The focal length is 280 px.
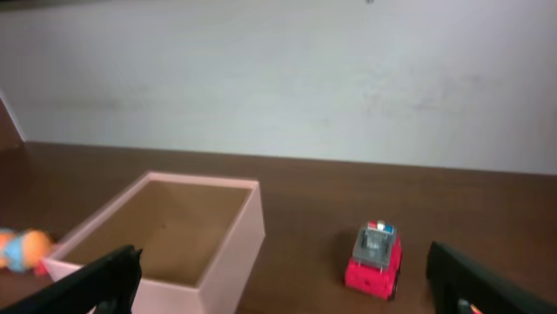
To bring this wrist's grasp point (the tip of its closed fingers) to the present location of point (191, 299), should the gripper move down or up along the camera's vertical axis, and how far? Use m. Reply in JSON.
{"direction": "down", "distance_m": 0.094}

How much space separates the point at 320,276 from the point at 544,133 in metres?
0.510

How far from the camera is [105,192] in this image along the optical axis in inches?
23.69

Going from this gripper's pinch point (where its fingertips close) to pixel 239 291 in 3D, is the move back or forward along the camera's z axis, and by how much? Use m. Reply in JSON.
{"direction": "forward", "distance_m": 0.260}

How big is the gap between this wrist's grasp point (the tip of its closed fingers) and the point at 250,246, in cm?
30.3

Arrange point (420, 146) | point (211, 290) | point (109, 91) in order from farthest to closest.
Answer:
point (109, 91)
point (420, 146)
point (211, 290)

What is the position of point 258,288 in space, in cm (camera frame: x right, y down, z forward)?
(-2.2, 17.2, 36.7)

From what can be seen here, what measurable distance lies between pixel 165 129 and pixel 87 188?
23.4 centimetres

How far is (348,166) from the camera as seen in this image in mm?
634

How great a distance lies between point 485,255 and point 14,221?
2.623 feet

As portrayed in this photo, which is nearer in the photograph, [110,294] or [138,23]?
[110,294]

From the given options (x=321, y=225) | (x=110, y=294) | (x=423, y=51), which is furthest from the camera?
(x=423, y=51)

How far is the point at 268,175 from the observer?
0.621 metres

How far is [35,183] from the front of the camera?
25.91 inches

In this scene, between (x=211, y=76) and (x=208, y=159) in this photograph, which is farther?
(x=208, y=159)

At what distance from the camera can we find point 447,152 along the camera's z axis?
1.933 ft

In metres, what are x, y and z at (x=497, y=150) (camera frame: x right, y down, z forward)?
(0.444, -0.011, 0.561)

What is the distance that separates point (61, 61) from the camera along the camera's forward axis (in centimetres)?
75.3

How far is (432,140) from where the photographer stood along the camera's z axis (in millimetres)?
588

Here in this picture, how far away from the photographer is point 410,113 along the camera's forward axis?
577mm

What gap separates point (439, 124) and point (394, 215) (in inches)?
9.00

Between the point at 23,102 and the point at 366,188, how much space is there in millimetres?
1028

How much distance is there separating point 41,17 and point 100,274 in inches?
36.20

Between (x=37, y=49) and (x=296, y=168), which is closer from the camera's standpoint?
(x=296, y=168)

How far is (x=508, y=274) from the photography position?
0.359 m

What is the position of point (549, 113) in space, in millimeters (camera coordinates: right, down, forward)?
(497, -76, 509)

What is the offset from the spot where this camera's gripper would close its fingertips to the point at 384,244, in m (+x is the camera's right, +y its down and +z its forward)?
(0.123, 0.066, 0.225)
